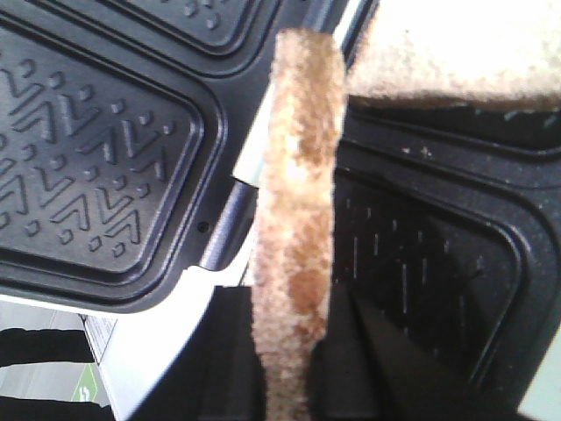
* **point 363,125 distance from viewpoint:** 19.3 cm
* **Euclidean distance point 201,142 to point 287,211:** 14.7 cm
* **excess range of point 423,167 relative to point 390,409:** 9.2 cm
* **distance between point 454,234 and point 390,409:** 9.2 cm
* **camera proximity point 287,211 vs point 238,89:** Point 287,211
